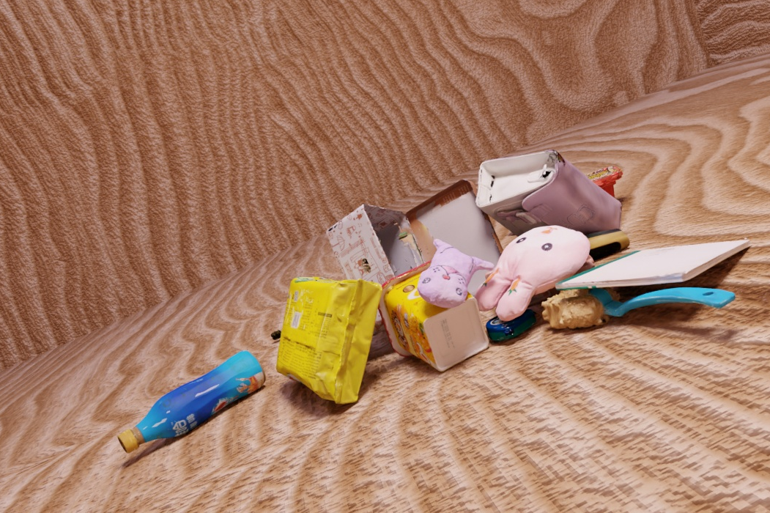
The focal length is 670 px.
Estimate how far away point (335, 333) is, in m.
0.885
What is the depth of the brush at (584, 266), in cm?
91.5
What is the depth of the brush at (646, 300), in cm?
72.2
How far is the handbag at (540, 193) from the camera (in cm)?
102.8
